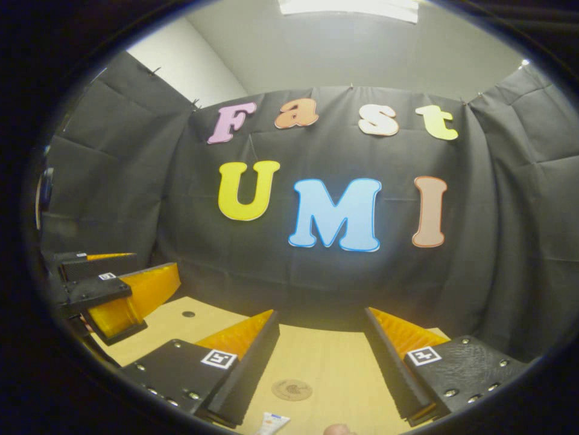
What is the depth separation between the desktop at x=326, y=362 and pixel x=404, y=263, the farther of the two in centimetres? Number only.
17.8
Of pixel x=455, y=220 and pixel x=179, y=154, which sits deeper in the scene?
pixel x=179, y=154
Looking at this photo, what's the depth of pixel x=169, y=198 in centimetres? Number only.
95.6
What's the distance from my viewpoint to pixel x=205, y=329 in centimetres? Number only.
50.2
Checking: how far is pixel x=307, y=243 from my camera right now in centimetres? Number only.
71.5
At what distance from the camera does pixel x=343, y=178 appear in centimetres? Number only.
70.7
